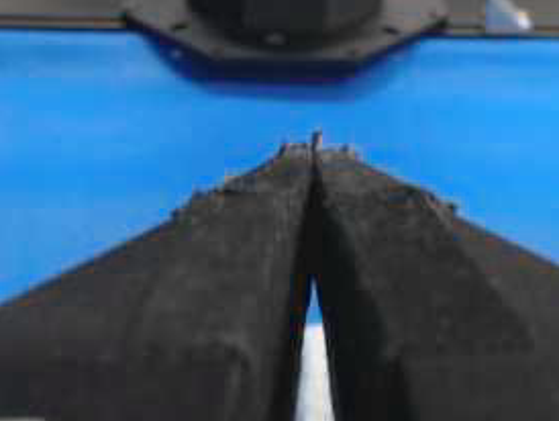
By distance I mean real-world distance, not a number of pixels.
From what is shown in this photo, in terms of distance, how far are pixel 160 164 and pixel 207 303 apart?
2.078ft

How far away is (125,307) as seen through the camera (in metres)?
0.091

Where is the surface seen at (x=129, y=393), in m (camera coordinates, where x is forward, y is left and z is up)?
(0.078, 0.009, -0.011)

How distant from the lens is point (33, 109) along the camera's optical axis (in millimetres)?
769

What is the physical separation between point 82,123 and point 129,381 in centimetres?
68.9

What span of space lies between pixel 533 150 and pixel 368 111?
3.99 inches

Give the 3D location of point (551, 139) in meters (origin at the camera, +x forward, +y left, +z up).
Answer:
(0.755, -0.158, 0.041)

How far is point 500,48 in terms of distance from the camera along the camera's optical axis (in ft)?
2.801

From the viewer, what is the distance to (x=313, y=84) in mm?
800

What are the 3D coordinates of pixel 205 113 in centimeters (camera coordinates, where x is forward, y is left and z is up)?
(77.0, 4.4, 5.8)

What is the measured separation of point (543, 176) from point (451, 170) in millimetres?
50

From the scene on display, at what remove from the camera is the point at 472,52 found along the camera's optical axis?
2.789 feet

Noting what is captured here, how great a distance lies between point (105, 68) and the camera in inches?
32.13

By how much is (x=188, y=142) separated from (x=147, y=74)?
0.086 meters

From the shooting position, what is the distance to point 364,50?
0.791 meters

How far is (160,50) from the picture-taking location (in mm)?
835

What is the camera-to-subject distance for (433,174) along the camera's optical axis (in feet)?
2.360
